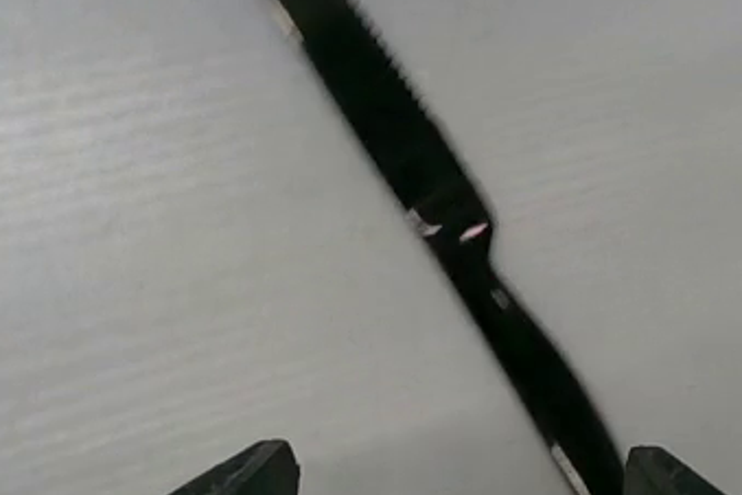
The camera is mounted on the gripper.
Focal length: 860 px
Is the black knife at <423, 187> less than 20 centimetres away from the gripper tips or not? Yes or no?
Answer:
Yes.
